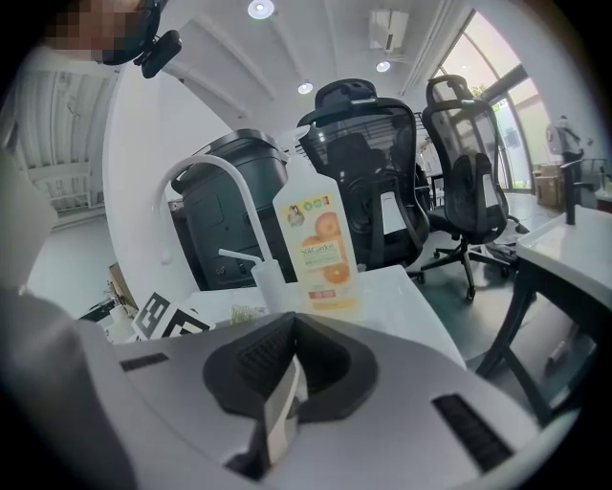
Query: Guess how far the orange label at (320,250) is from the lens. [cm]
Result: Looks like 20.0 cm.
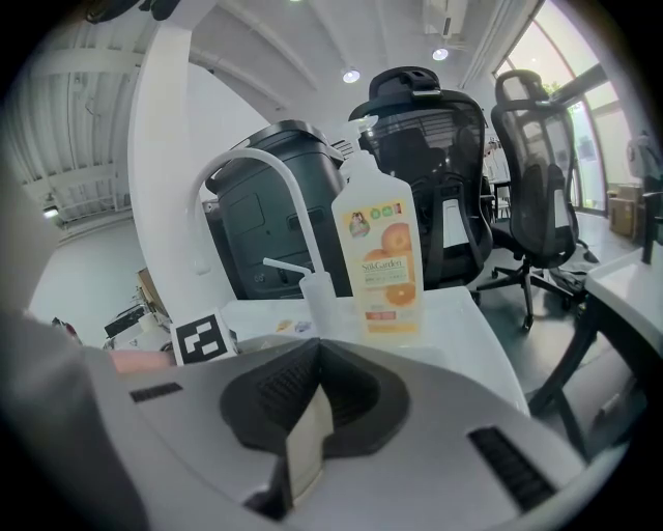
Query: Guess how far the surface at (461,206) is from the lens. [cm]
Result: Looks like 41.4 cm.
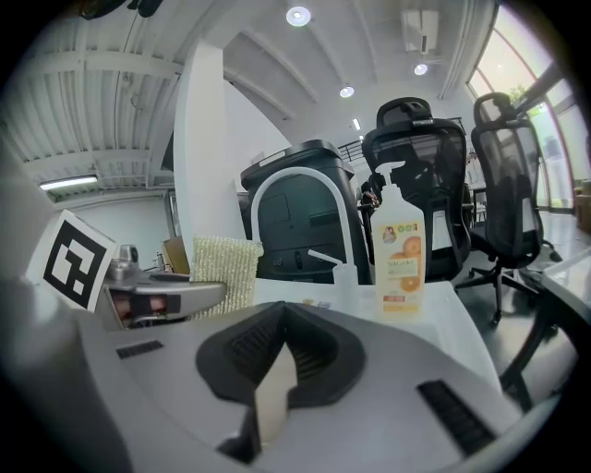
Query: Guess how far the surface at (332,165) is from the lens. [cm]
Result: Looks like 53.9 cm.
